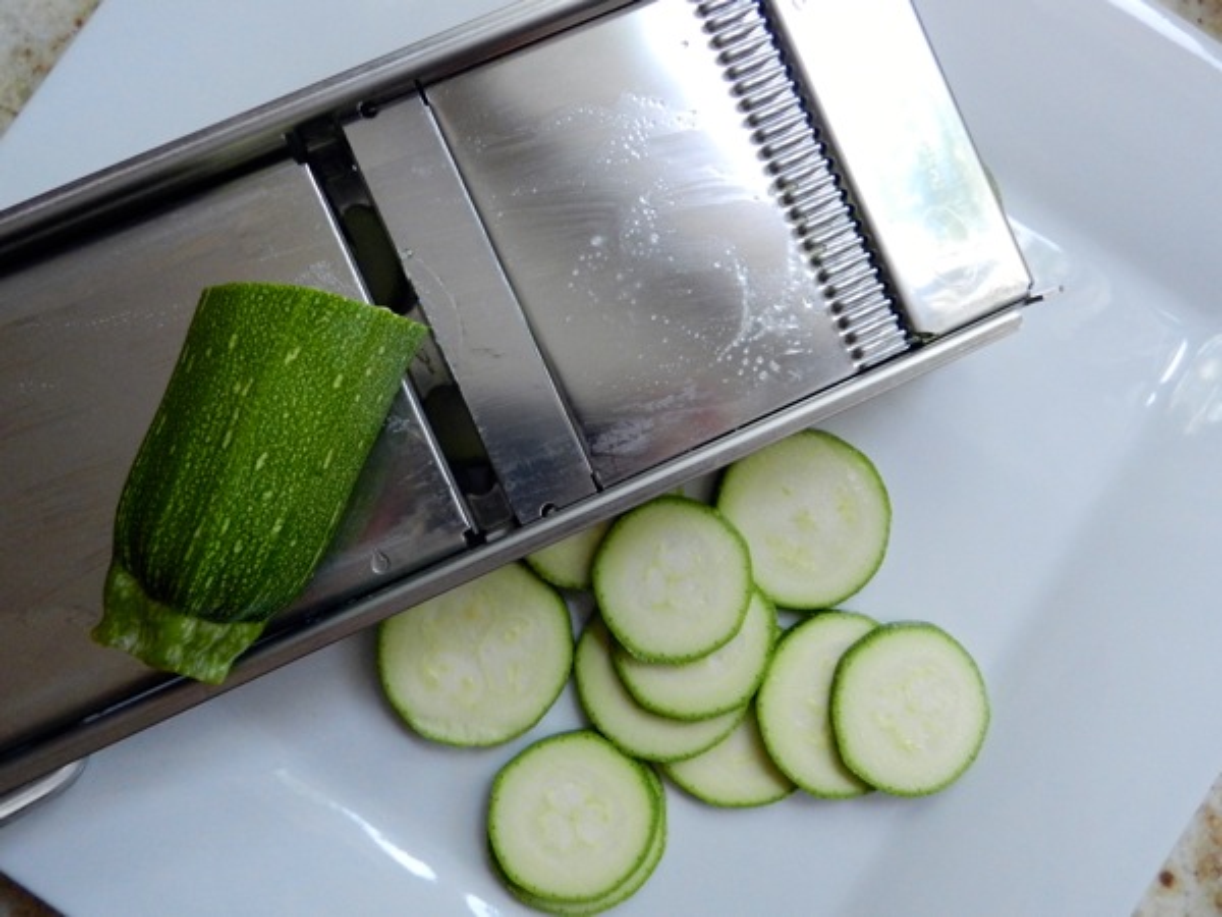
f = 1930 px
Between the pale zucchini flesh at (477, 659) and the zucchini at (245, 467), the one lying at greater depth is the pale zucchini flesh.
Physically, out of the zucchini cut end at (168, 632) and the zucchini at (245, 467), the larger is the zucchini.
The width across the pale zucchini flesh at (477, 659) works out to 57 millimetres.
The zucchini at (245, 467) is roughly 48 millimetres across.
Between the pale zucchini flesh at (477, 659) and the zucchini at (245, 467), the distance is 131 millimetres.
